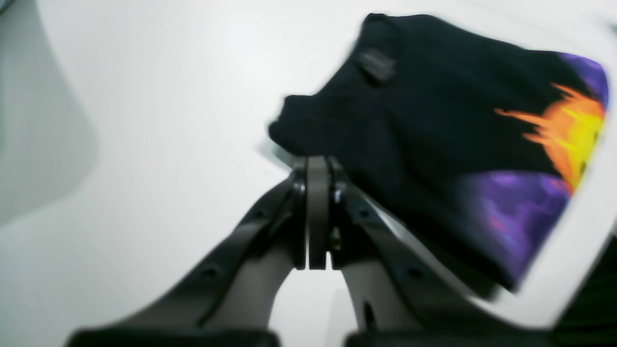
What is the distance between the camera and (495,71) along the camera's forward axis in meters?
0.27

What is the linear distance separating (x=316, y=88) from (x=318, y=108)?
0.083 ft

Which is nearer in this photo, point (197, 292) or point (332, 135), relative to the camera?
point (197, 292)

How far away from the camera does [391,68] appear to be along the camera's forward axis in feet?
0.92

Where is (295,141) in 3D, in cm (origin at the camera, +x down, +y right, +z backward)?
(-3.5, -1.8, -26.0)

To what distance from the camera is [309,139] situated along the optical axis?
0.26 meters

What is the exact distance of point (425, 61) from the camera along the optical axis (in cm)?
28.2

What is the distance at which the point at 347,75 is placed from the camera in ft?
0.93

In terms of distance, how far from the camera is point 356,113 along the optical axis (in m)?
0.27

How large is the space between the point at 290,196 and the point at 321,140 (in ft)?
0.56

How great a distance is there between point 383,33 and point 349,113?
114 mm

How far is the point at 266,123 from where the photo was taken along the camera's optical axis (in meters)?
0.27

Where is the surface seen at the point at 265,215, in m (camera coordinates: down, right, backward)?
(0.013, -0.015, -0.084)

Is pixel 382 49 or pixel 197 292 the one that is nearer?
pixel 197 292

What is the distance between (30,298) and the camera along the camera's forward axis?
9.00 inches

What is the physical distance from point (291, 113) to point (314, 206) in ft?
0.64

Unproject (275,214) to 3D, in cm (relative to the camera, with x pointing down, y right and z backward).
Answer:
(1.2, -1.2, -8.5)

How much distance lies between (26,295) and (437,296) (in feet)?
1.13

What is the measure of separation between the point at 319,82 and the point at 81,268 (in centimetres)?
28.8

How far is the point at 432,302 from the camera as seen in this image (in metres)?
0.05
